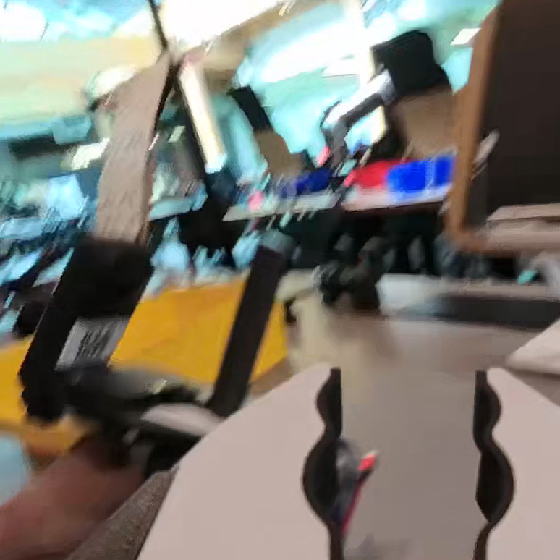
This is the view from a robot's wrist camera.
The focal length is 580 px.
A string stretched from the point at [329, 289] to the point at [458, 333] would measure 31.1 cm.
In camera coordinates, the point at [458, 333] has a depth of 70.8 cm.
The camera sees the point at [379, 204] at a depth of 249.9 cm.
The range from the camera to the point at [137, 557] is 7.9 cm.
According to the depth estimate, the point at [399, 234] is 262.7 cm from the camera.
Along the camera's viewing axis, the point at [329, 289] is 98.4 cm out.
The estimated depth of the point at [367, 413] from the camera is 54.9 cm.
